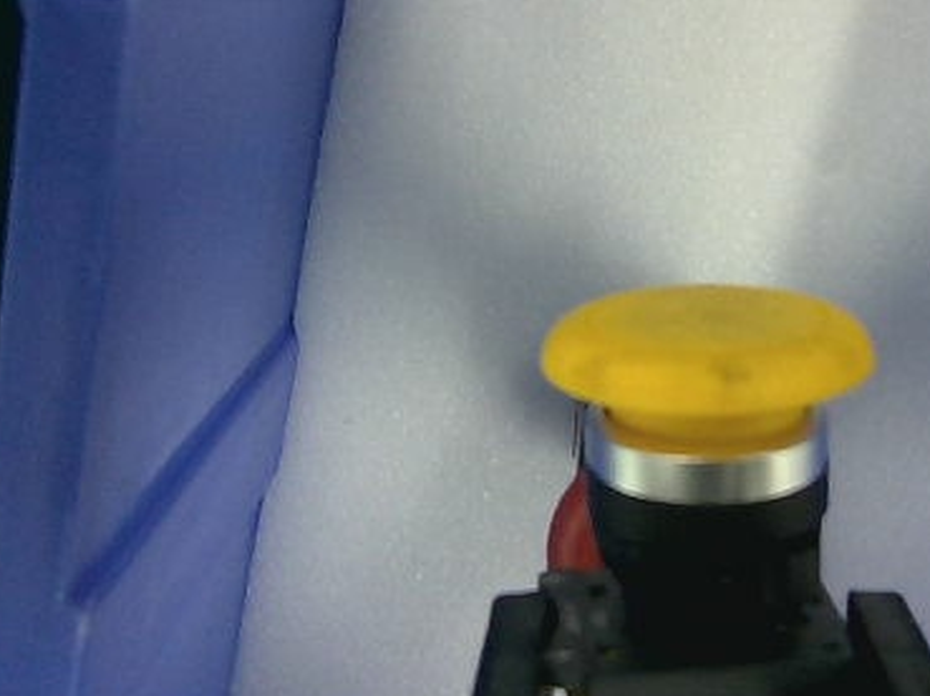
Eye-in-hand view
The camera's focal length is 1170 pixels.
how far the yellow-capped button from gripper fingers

Something like 4.2cm.

